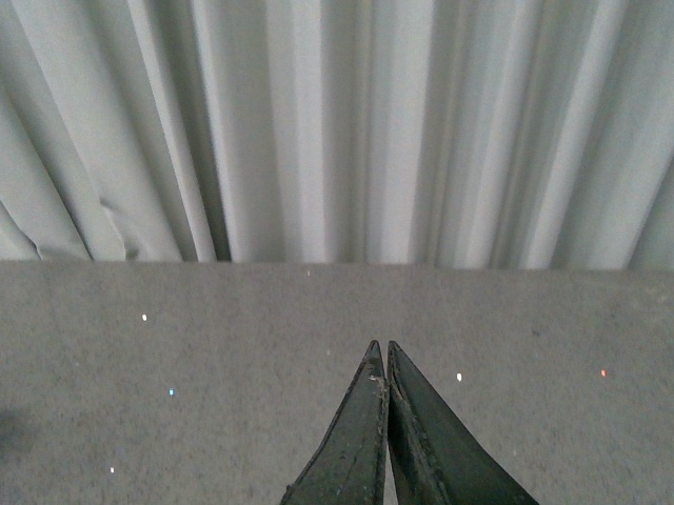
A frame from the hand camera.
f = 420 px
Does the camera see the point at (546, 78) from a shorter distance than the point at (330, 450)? No
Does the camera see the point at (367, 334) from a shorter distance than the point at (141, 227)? Yes
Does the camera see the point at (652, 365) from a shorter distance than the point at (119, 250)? Yes
